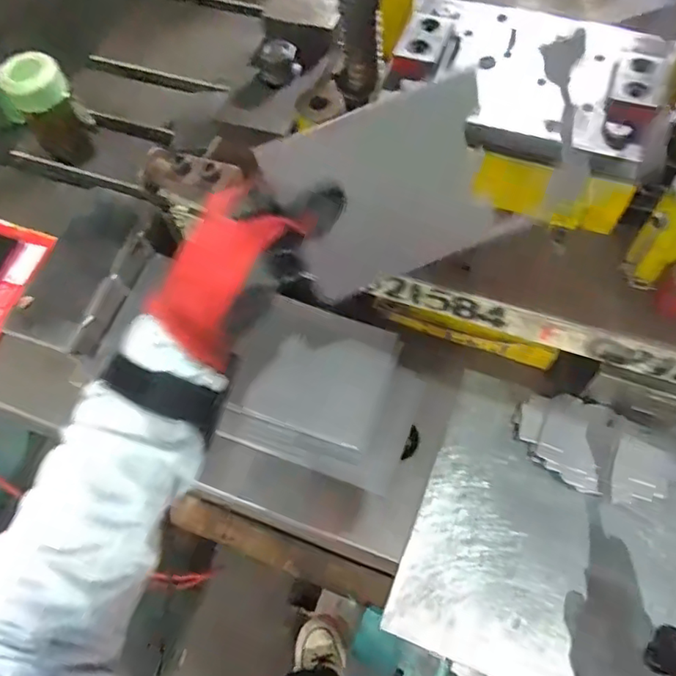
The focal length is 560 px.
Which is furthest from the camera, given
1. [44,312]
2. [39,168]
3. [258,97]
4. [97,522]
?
[39,168]

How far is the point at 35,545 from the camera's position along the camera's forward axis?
1.004ft

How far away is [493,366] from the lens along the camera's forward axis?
1.928ft

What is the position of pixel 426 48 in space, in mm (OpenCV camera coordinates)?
(77, -252, 484)

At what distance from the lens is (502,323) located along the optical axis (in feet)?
1.63

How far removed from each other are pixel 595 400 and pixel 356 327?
0.24 metres

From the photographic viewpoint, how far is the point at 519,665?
18.68 inches

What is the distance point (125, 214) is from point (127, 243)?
29mm

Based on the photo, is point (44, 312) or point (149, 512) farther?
point (44, 312)

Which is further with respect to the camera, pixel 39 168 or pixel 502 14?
pixel 39 168

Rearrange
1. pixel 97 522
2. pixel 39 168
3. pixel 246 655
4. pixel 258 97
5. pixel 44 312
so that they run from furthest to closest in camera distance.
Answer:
1. pixel 246 655
2. pixel 39 168
3. pixel 258 97
4. pixel 44 312
5. pixel 97 522

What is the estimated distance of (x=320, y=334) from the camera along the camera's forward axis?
53.3cm

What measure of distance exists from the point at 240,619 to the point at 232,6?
46.48 inches

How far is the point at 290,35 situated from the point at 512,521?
1.804 feet

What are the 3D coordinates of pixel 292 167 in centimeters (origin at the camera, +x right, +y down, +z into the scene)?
(-2.6, -9.9, 32.7)

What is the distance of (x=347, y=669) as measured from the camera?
112.3 centimetres

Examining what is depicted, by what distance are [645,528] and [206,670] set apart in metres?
1.03

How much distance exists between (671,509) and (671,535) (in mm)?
23

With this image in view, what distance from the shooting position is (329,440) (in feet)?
1.79

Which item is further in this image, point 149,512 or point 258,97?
point 258,97

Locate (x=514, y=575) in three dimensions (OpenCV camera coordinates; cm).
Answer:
(15.9, 21.4, 50.4)

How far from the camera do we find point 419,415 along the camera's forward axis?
56.8cm

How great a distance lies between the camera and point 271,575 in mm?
1255
